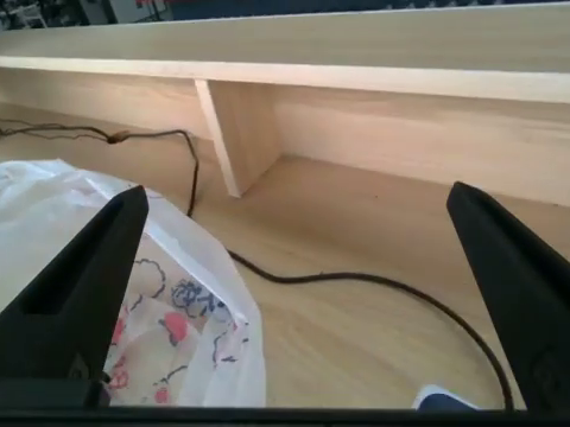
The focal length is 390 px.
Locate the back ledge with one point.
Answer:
(369, 71)

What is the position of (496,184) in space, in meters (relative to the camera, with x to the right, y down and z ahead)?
(0.239, -0.033, 0.442)

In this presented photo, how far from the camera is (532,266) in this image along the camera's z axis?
0.300 ft

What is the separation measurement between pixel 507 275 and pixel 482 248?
13 millimetres

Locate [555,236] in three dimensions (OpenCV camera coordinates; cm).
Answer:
(27.2, 2.3, 39.6)

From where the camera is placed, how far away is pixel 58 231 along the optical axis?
1.105 ft

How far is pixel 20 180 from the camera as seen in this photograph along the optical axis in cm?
32.6

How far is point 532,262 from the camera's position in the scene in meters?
0.092

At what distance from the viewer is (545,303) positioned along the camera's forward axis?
3.20 inches

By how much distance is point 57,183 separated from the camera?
1.096ft

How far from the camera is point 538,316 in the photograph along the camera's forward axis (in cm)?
8.3

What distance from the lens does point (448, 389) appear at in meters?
0.311

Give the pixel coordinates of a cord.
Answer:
(369, 279)
